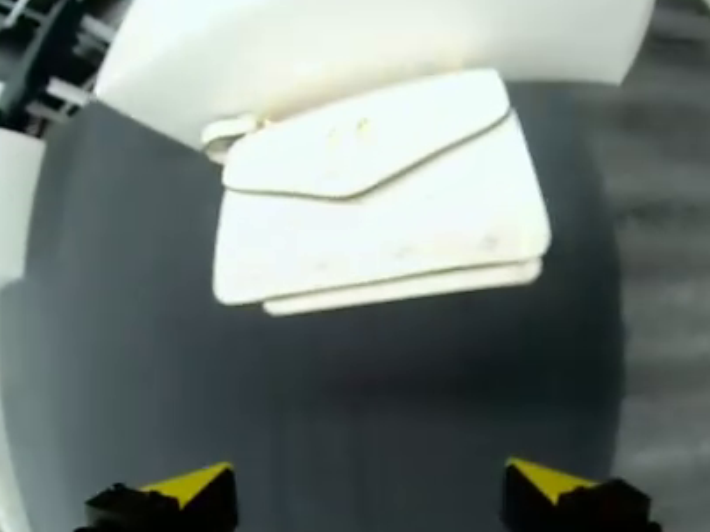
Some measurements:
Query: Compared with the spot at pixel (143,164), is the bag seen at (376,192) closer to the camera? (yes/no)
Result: Yes
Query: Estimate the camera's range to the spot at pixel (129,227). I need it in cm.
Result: 38.3
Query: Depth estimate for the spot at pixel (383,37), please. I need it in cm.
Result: 21.7
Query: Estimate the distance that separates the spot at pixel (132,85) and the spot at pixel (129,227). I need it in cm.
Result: 21.1
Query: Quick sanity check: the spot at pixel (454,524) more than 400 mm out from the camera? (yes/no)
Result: No
